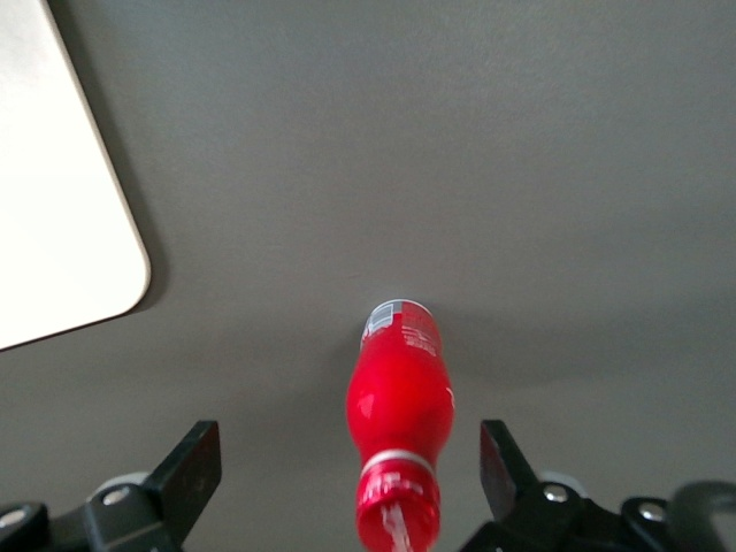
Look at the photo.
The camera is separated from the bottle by 7 in.
